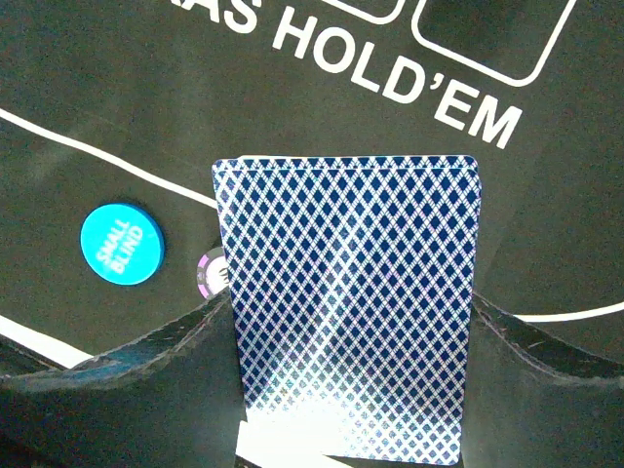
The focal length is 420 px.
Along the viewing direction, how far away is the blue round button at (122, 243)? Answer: 25.0 centimetres
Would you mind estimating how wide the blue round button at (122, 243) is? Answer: 5.1 centimetres
